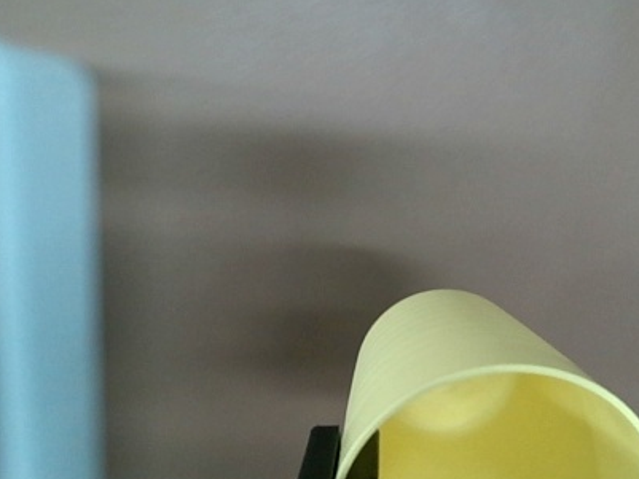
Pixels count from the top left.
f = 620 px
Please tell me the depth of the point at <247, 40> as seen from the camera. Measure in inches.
10.9 inches

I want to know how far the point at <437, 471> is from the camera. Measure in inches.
8.1 inches

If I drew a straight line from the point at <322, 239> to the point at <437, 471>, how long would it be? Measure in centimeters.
13.2 centimeters

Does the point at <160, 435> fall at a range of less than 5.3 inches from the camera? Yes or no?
no

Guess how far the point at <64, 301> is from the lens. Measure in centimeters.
28.7 centimeters

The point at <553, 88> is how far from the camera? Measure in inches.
11.1 inches

